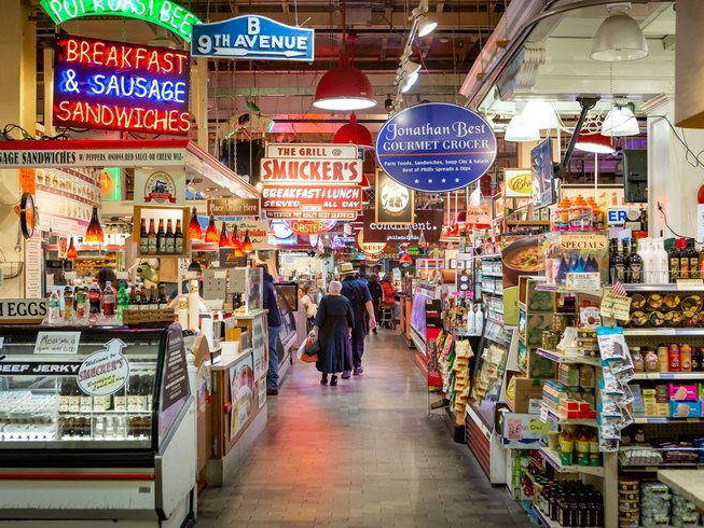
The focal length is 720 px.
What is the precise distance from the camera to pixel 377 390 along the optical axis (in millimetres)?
11428

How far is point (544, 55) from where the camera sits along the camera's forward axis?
6.30m

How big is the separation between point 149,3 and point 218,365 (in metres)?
3.28

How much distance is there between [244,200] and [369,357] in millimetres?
6010

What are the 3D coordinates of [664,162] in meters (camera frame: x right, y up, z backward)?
(3.07, 1.00, -7.16)

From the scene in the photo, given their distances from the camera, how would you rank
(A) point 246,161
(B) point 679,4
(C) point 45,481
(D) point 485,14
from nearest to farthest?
(B) point 679,4
(C) point 45,481
(D) point 485,14
(A) point 246,161

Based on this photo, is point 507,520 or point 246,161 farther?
point 246,161

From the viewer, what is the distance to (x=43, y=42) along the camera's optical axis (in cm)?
1121

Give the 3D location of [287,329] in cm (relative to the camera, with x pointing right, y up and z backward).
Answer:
(-121, -122, -1356)

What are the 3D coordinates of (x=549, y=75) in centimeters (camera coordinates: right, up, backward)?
(190, 181, -699)

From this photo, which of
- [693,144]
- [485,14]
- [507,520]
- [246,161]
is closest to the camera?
[507,520]

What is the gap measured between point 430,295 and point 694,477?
1185cm

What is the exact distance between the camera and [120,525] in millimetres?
4501

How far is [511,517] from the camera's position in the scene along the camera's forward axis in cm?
563

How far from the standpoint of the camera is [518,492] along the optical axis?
19.5 ft

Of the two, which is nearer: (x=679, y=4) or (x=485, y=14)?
(x=679, y=4)

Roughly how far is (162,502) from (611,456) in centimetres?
287

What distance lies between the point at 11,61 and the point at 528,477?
7.36m

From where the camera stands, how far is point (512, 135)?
7644 millimetres

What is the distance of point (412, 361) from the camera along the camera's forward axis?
49.5ft

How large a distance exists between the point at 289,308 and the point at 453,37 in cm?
591

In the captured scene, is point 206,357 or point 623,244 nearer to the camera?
point 623,244

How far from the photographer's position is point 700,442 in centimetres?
486
